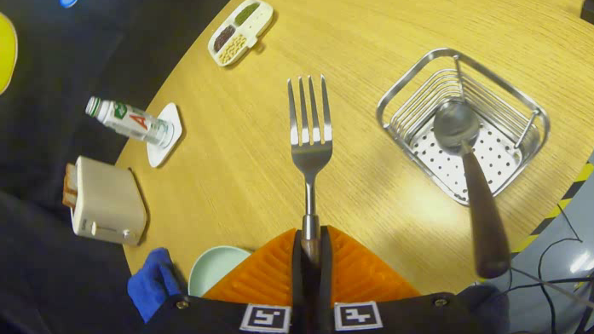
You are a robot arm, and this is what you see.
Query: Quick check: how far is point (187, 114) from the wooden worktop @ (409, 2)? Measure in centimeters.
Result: 46.9
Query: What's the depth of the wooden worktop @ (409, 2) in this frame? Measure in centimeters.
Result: 28.1
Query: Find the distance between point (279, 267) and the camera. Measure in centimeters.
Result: 11.2
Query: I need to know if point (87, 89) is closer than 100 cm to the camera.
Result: Yes.
